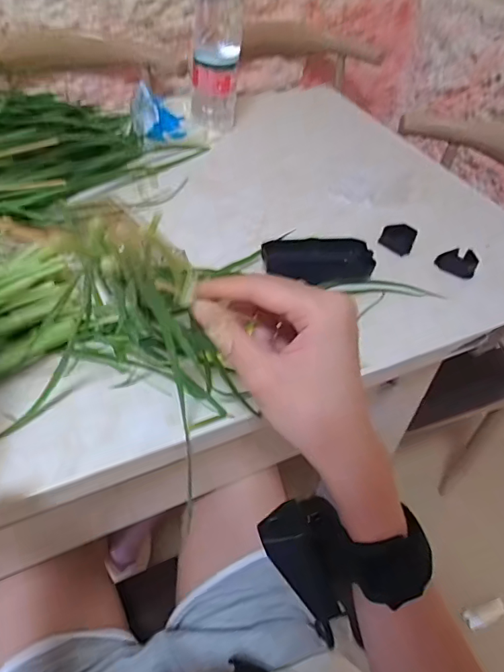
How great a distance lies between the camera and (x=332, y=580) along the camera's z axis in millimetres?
281

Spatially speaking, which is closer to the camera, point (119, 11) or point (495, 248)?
point (495, 248)

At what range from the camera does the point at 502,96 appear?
1225 millimetres

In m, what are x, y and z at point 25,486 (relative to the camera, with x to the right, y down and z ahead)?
(-0.151, 0.100, 0.322)

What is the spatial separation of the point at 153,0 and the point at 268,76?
1.237 ft

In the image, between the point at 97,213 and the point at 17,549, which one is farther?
the point at 97,213

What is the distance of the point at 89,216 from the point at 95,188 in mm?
57

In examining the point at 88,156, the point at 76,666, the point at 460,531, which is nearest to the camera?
the point at 76,666

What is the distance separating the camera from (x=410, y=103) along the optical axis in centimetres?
155.4

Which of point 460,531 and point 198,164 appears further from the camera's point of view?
point 460,531

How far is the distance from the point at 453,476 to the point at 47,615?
44.09 inches

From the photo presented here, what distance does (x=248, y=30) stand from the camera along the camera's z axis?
4.320ft

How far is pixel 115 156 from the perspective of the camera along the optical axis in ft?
2.052

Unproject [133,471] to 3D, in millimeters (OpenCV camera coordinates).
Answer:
(-85, 97, 346)

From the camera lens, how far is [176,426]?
0.357 metres

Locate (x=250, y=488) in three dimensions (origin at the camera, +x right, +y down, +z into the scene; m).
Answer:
(-0.001, 0.173, 0.546)

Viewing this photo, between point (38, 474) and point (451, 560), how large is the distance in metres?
1.277

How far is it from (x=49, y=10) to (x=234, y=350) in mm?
1222

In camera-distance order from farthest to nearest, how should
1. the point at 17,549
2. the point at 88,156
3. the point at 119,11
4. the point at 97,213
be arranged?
the point at 119,11 → the point at 88,156 → the point at 97,213 → the point at 17,549

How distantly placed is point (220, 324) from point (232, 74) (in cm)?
54.1

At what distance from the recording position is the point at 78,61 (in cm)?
114.0

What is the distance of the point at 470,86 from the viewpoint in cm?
128.7

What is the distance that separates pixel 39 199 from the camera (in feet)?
1.742
